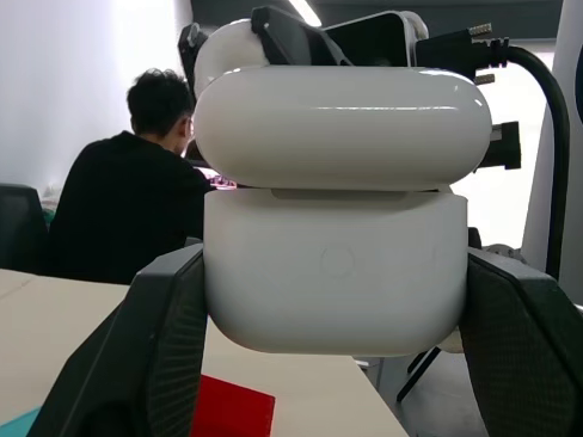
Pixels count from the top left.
* **sensor-to-case at <336, 264> distance:** 8.5 cm
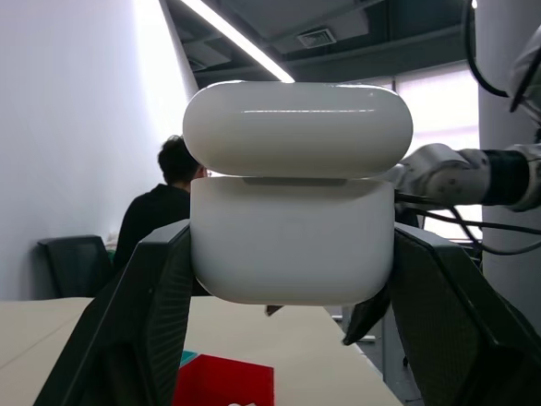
* **sensor-to-pixel <370, 102> distance:** 7.6 cm
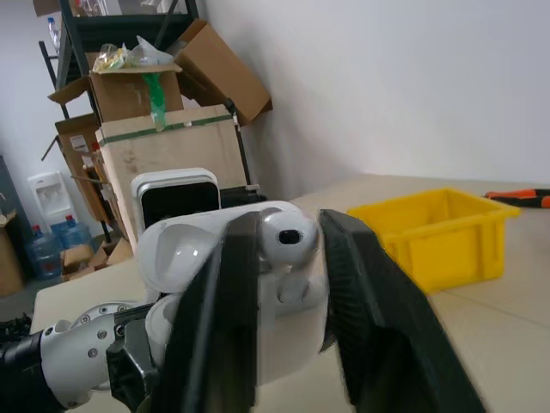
* **sensor-to-earbud at <287, 237> distance:** 9.1 cm
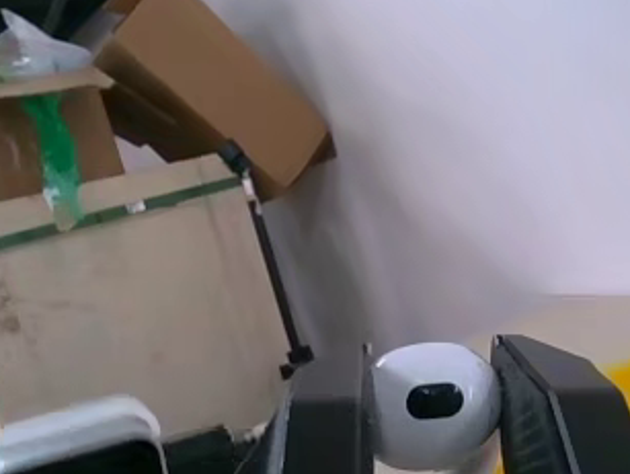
* **sensor-to-tiny glossy white earbud at <429, 417> distance:** 9.4 cm
